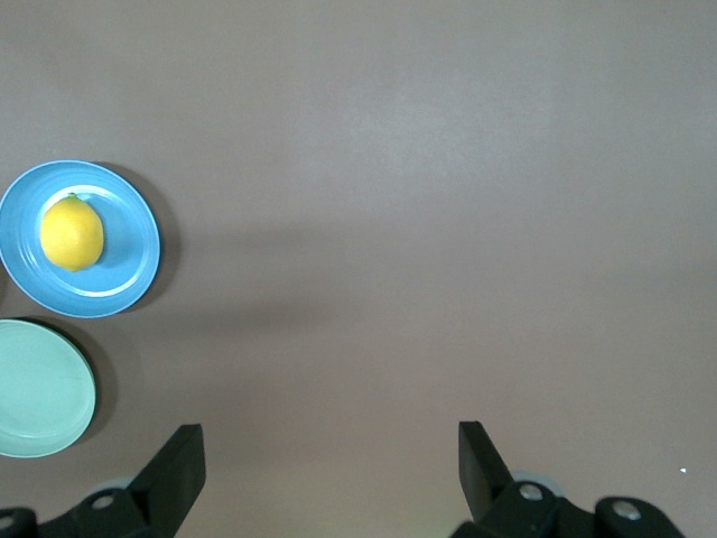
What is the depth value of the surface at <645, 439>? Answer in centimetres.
63.2 centimetres
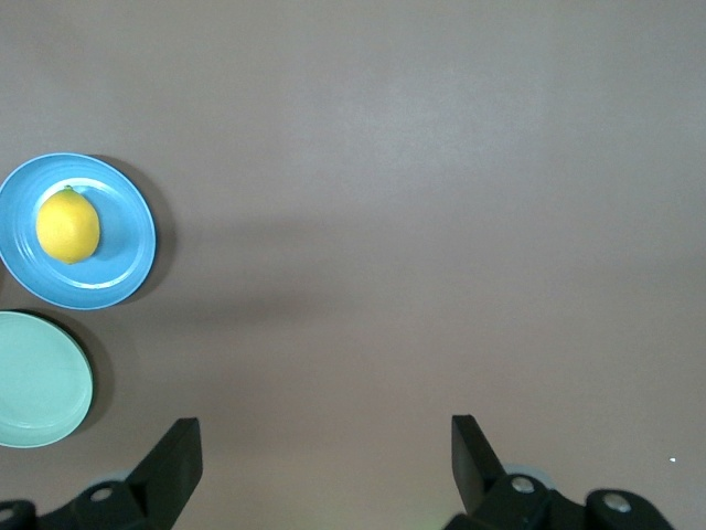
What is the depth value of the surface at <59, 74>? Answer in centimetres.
51.6 centimetres
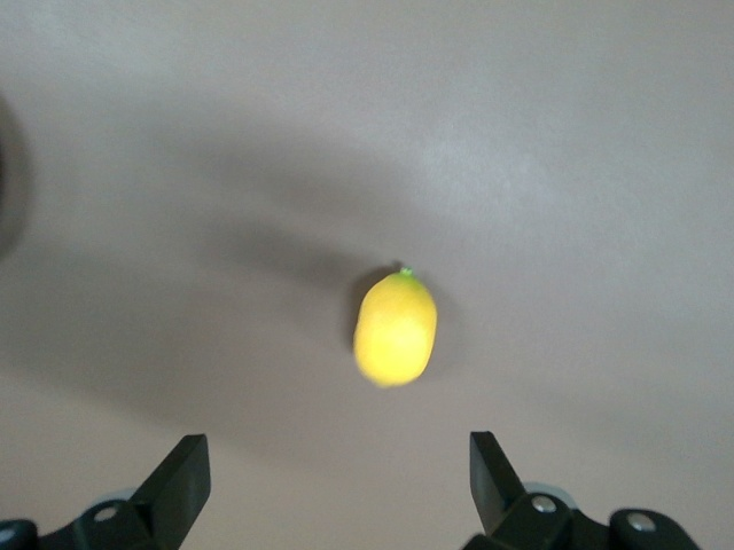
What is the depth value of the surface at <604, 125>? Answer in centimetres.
32.8 centimetres
